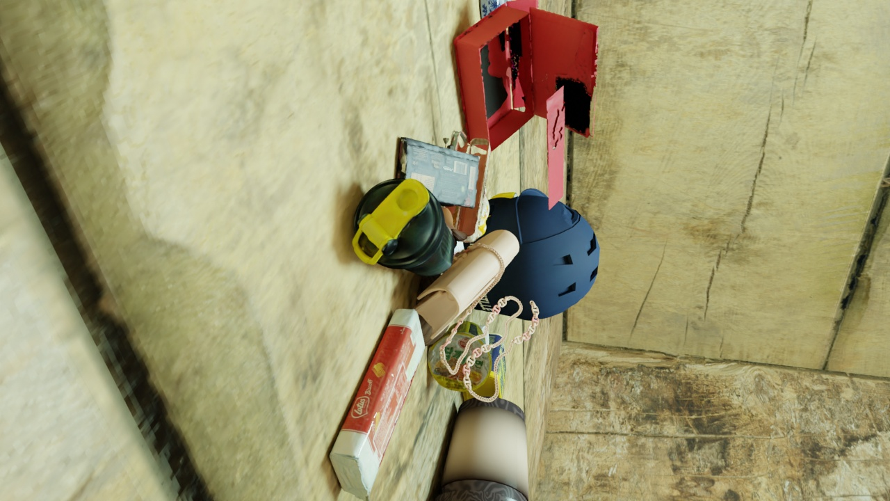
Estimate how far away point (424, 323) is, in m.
0.949
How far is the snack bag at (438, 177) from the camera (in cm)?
84.2
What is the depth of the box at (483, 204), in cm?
101.1
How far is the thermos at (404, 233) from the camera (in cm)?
73.9
